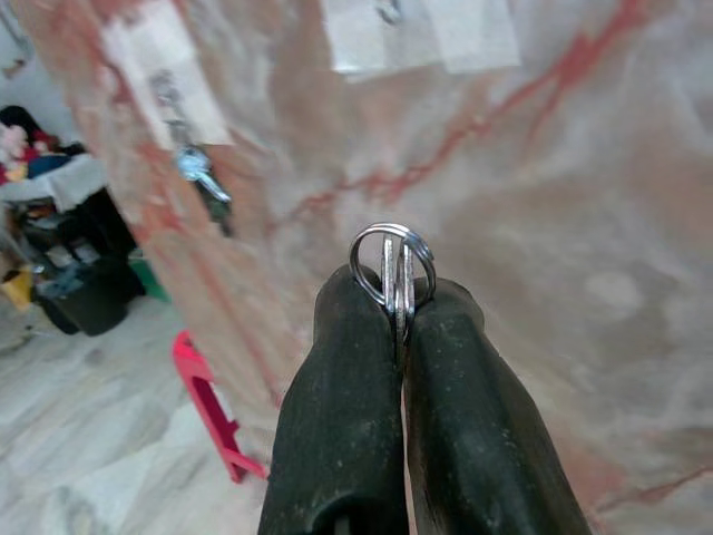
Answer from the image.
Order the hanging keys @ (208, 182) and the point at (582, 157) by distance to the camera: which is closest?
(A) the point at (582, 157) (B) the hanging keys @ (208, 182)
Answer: A
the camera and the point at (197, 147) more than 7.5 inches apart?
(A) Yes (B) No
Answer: A
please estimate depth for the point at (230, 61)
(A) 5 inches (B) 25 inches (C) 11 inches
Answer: C
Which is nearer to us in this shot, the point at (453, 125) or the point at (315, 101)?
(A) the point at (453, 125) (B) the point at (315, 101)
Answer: A
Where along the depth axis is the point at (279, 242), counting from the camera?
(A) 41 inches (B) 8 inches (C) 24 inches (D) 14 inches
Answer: D
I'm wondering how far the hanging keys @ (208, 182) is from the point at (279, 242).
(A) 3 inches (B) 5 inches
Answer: A
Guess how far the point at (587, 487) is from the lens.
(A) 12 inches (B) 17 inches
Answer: A
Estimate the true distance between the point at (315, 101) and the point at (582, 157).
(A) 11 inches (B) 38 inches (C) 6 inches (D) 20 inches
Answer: C
